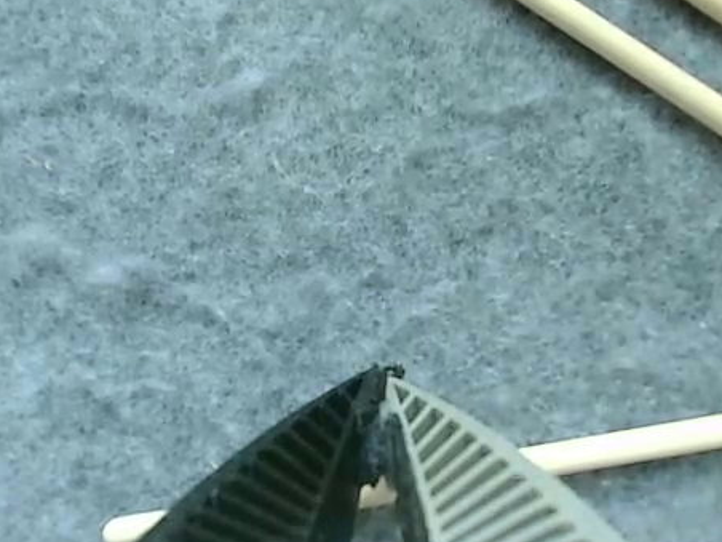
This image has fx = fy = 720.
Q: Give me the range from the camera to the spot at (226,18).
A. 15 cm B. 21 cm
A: A. 15 cm
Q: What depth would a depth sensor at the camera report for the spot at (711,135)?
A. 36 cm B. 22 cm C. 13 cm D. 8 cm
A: C. 13 cm
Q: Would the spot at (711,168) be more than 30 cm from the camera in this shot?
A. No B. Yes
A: A. No
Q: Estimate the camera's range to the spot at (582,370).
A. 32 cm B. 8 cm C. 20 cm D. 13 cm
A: D. 13 cm
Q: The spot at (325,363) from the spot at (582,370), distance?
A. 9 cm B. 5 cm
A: B. 5 cm
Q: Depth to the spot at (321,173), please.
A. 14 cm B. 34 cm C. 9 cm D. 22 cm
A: A. 14 cm
